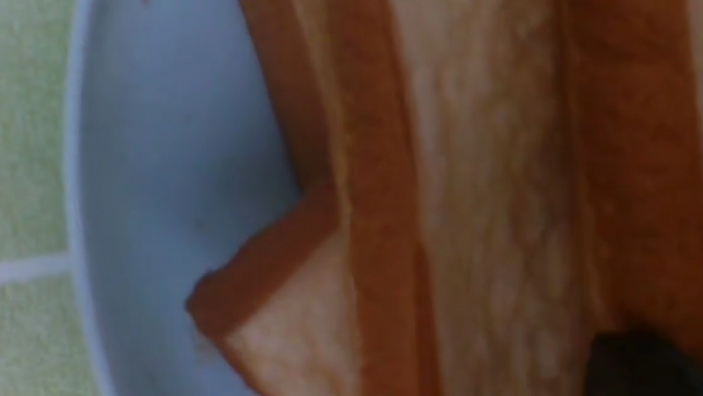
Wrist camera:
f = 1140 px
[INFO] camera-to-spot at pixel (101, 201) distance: 13 cm
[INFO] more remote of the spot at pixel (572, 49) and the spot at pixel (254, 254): the spot at pixel (254, 254)
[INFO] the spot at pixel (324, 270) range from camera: 13 cm
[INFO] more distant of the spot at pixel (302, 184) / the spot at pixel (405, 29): the spot at pixel (302, 184)
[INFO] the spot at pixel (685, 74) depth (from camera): 10 cm
